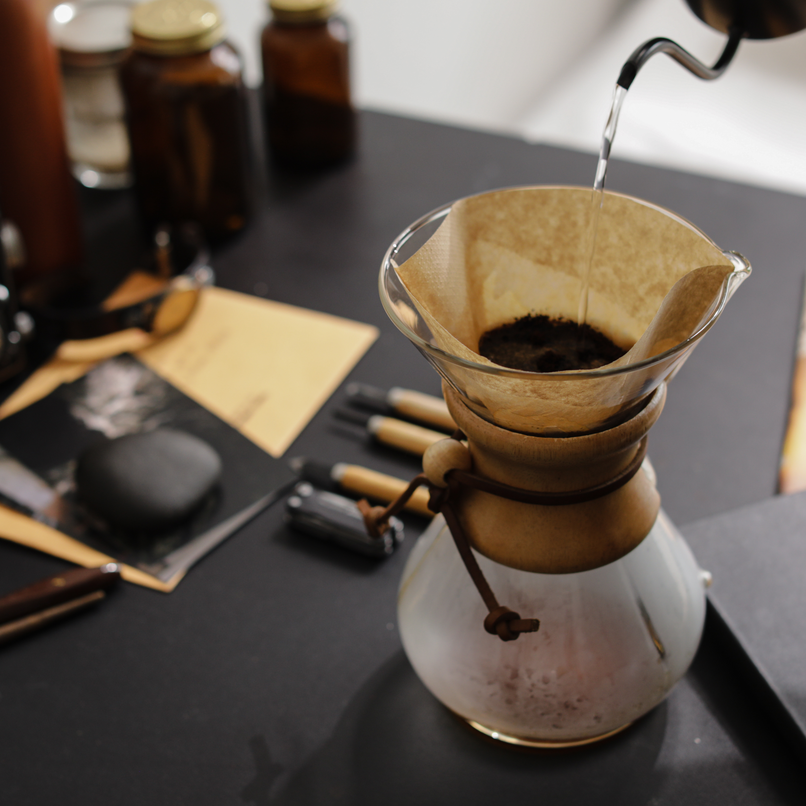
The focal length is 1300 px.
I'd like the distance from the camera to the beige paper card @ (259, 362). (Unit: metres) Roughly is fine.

Close to 0.70 metres.

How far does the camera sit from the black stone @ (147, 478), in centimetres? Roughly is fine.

59 centimetres or so.

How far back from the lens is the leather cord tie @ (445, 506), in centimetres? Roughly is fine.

About 46 centimetres.

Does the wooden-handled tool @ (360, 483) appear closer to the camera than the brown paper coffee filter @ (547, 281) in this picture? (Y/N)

N

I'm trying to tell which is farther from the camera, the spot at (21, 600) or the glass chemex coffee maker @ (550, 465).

My answer is the spot at (21, 600).

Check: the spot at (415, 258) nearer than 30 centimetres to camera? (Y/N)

N

